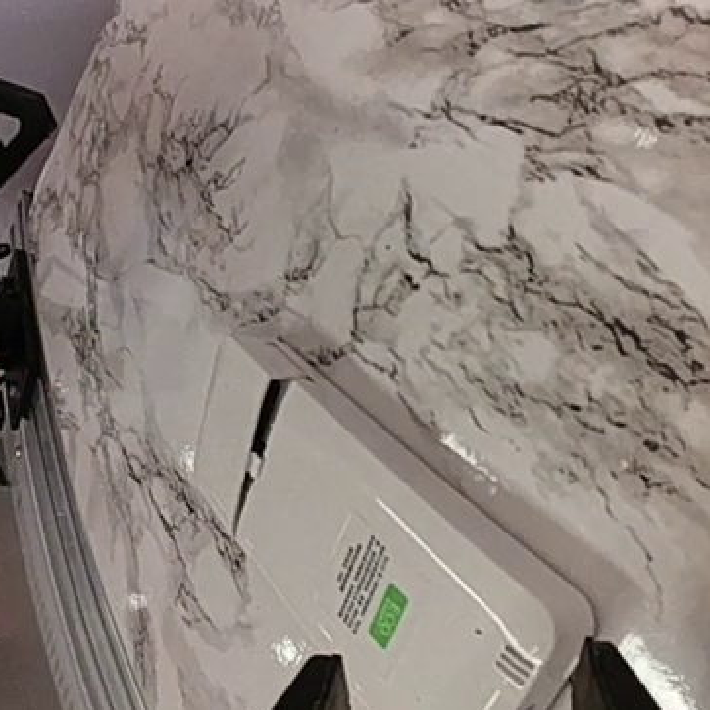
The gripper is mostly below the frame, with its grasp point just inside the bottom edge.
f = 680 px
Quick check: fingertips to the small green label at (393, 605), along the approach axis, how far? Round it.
Looks like 4 centimetres.

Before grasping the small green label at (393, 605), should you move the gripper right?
no

